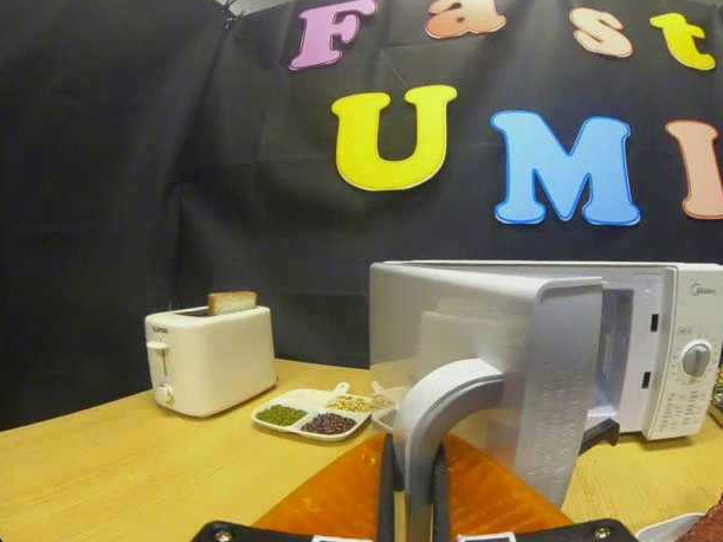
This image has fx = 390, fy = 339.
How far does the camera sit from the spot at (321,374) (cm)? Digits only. 73.4
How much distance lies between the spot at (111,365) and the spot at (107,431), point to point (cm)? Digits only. 45.0
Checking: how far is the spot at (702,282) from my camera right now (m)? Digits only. 0.280
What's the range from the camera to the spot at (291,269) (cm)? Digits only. 90.8
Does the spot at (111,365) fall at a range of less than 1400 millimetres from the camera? Yes
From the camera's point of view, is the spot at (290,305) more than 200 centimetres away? No
